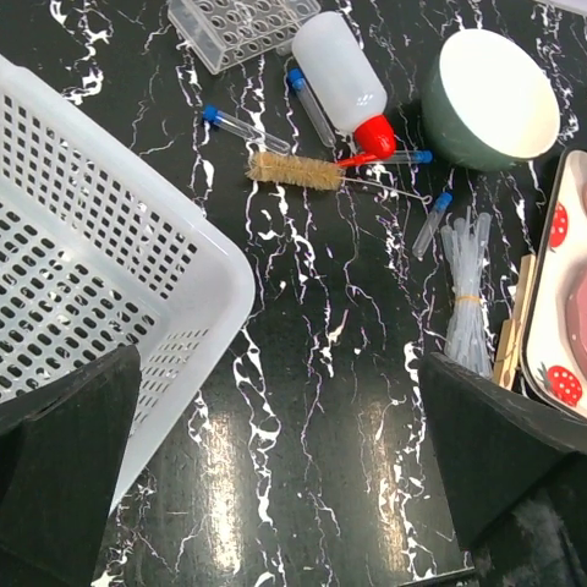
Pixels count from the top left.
Is the statement 'the red cap near (374, 135) is to the left of the gripper, as the camera sees it' true or false?
false

If this camera image were flipped horizontally twice, which side of the brush near (270, 168) would the red cap near (374, 135) be on: right or left?
right

